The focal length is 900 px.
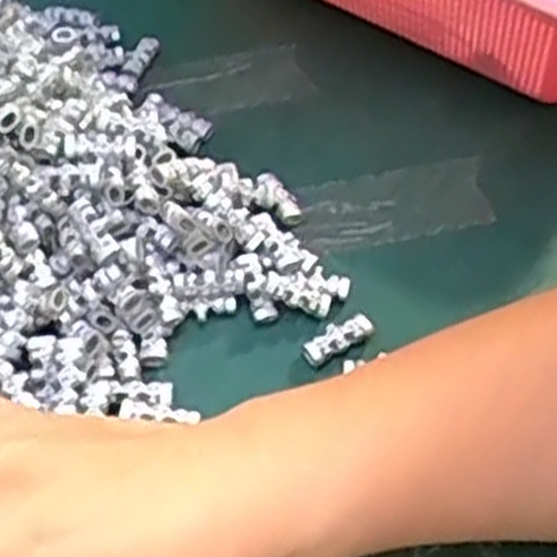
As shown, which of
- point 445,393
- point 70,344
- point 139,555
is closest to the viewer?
point 139,555

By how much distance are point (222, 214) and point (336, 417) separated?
0.13m

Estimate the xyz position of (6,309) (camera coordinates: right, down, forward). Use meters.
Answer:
(-0.105, 0.012, 0.356)

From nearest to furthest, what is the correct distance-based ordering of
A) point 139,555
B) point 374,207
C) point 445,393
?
point 139,555 < point 445,393 < point 374,207

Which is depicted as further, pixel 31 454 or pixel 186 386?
pixel 186 386

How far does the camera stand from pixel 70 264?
0.38 meters

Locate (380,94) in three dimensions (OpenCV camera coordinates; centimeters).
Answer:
(5.5, -9.9, 47.7)

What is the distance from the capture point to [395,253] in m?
0.42

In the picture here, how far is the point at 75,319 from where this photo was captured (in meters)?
0.37

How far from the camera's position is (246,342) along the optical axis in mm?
385

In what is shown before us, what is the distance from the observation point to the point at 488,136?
45.8cm

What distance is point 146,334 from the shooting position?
37.3 centimetres

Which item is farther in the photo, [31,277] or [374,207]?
[374,207]

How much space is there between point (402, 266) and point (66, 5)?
0.25 m

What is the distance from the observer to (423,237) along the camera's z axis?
0.42 meters

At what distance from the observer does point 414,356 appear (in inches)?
12.22

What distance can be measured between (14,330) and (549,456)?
0.663 feet

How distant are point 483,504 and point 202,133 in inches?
9.32

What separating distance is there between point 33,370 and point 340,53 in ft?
0.85

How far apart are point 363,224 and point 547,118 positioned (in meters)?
0.13

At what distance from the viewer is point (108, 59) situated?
47.8cm

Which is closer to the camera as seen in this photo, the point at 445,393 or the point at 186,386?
the point at 445,393

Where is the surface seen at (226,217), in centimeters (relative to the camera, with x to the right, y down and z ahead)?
(-2.2, -2.6, 39.2)
